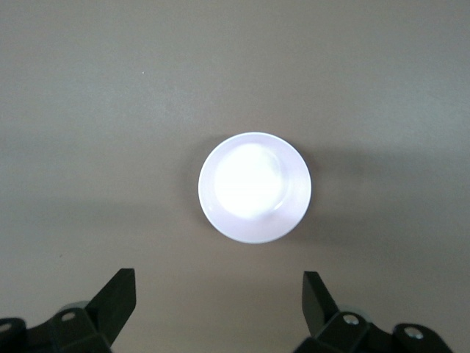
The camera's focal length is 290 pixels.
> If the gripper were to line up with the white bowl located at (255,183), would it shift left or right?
right
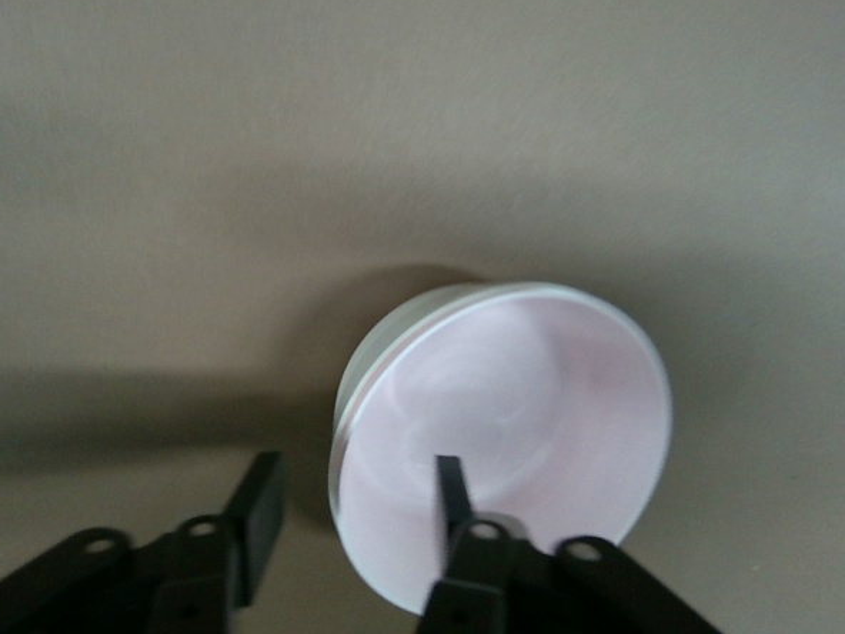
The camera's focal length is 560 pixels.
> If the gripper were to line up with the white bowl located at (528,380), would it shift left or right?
right
